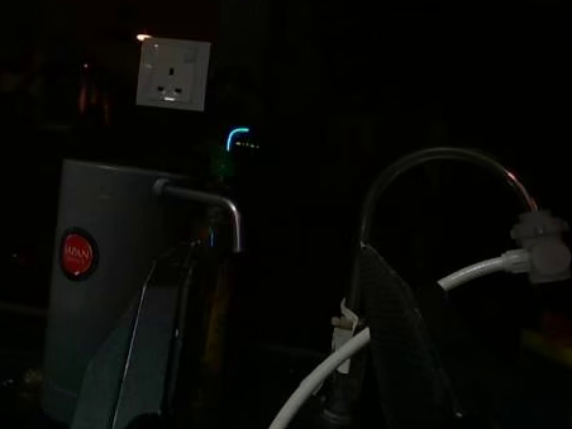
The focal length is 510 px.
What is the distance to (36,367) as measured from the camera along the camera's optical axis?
0.541 meters

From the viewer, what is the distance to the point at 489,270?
44.8 centimetres

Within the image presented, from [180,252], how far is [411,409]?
0.048 m

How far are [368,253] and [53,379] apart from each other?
437 millimetres

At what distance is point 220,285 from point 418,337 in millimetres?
454

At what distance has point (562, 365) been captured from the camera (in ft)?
1.726

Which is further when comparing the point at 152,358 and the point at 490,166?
the point at 490,166

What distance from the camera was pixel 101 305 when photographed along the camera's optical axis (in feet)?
1.449

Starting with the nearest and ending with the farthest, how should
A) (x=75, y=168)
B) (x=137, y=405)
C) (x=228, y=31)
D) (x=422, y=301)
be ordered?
(x=137, y=405)
(x=422, y=301)
(x=75, y=168)
(x=228, y=31)

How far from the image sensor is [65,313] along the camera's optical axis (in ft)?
1.463

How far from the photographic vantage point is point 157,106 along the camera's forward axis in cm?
56.8

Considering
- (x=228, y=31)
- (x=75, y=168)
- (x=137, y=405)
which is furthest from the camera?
(x=228, y=31)

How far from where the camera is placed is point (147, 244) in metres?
0.447

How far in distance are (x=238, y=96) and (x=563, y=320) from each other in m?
0.416

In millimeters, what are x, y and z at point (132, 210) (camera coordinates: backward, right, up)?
(-435, -135, 4)

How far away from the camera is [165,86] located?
0.564 m

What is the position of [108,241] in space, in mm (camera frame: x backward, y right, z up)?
(-433, -156, -23)

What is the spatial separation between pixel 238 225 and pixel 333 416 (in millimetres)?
256

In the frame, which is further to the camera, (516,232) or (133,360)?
(516,232)

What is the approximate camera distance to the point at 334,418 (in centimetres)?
53.2

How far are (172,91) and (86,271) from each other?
0.235 m

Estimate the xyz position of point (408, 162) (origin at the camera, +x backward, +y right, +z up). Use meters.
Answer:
(-0.504, 0.117, 0.052)

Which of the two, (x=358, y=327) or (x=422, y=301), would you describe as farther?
(x=358, y=327)
